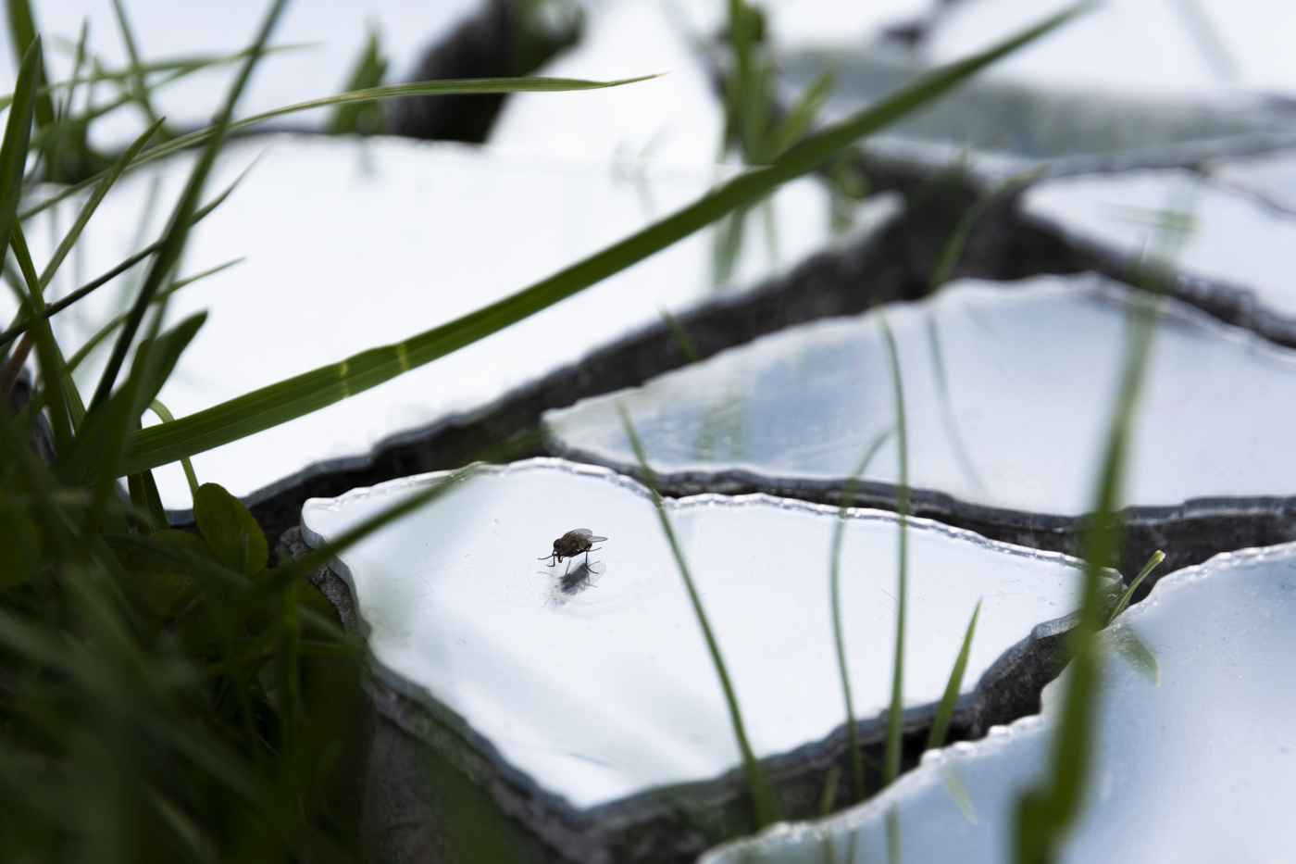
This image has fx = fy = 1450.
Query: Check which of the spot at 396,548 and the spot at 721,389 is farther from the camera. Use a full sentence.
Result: In this photo, of the spot at 396,548 and the spot at 721,389, the more distant one is the spot at 721,389.
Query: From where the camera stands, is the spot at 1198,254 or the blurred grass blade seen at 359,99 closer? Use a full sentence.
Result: Of the spot at 1198,254 and the blurred grass blade seen at 359,99, the one in front from the camera's view is the blurred grass blade seen at 359,99.
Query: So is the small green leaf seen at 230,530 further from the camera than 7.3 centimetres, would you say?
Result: Yes.
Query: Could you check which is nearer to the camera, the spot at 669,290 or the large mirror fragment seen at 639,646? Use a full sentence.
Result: Out of the spot at 669,290 and the large mirror fragment seen at 639,646, closest to the camera is the large mirror fragment seen at 639,646.
